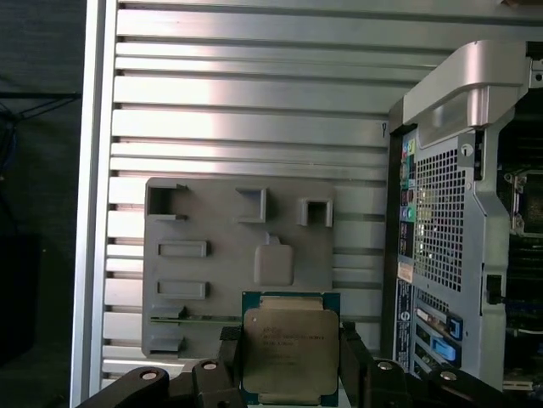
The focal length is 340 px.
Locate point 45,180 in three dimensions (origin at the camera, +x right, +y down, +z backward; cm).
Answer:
(-84.4, -10.1, -125.3)

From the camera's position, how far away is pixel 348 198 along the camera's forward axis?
0.395m

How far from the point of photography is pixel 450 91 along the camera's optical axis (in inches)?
9.67

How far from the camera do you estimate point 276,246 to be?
0.250 meters

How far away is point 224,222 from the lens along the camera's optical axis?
1.275ft

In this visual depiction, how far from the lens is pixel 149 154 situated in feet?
1.305

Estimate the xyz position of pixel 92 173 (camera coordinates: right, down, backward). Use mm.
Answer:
(-211, -40, -399)

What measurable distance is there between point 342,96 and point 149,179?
243 mm

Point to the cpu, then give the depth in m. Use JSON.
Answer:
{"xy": [290, 350], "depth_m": 0.150}

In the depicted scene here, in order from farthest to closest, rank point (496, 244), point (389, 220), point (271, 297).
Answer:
point (389, 220) → point (496, 244) → point (271, 297)

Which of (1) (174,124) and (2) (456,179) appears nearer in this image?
(2) (456,179)

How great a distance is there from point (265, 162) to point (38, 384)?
1.384 meters

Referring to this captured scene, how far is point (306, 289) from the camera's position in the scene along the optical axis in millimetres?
387

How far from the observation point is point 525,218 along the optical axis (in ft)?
1.215

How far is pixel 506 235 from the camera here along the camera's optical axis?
0.731 ft

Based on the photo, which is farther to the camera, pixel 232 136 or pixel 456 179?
pixel 232 136

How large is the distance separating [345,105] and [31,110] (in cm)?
122.0

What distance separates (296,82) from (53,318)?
1.309 metres
